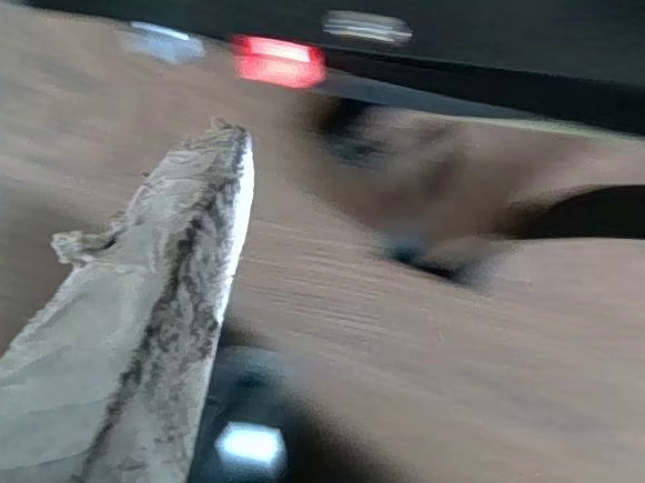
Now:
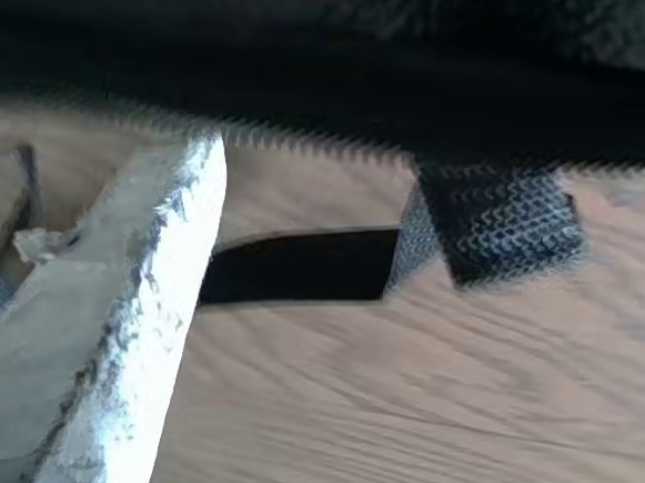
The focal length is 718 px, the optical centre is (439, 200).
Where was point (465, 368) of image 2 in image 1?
out of view
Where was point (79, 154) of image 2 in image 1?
[462, 135]
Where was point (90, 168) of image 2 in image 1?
[469, 144]
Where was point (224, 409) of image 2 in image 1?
[559, 331]
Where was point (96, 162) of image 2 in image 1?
[473, 140]
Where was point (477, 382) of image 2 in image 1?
out of view
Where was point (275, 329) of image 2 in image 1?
[602, 267]
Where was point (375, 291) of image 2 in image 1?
out of view
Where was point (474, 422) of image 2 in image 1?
out of view
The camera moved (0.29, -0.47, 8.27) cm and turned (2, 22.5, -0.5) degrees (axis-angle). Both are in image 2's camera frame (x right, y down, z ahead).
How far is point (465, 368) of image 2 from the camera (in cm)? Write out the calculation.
Match in image 1: out of view, so can't triangulate
Depth ≈ 30.3 cm
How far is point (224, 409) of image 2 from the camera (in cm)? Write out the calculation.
Match in image 1: (559, 331)
Lens distortion: small
Corrected for the turn = (559, 331) rotated by (-2, -22.5, 0.5) degrees = (272, 359)
Shift in y = 359 - 409 = -50 px
Pixels from centre = 359 - 200 = 159 px
Depth = (focal length × move down - pixels from centre × move ahead) / shift = (718 × (-0.47) - 159 × 8.27) / (-50) = (-337.46 - 1314.93) / (-50) = -1652.39 / (-50) = 33.0 cm
